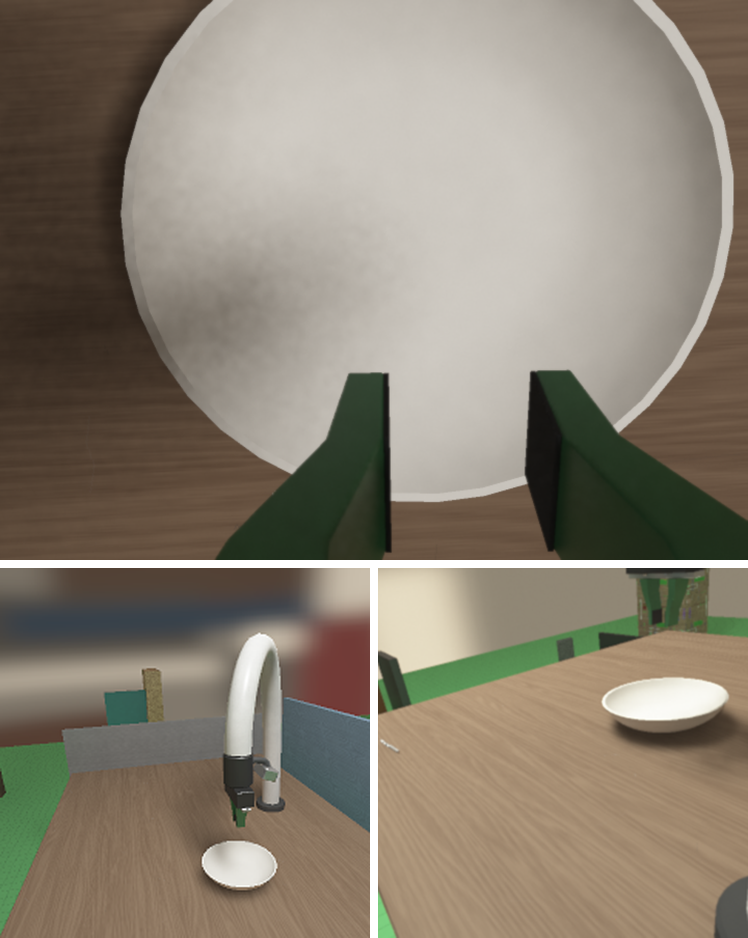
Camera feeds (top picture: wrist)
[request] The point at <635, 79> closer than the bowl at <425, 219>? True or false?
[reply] True
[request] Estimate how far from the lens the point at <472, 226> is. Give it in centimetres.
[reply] Approximately 23.3 cm
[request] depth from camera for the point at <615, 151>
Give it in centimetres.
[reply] Approximately 21.6 cm
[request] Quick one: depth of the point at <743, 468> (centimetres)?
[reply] Approximately 26.7 cm
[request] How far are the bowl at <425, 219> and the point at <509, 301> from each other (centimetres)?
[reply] Approximately 4.0 cm
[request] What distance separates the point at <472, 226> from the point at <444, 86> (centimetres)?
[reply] Approximately 4.4 cm
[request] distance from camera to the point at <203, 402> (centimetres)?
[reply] Approximately 21.7 cm
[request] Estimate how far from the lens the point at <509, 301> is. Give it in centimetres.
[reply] Approximately 24.1 cm
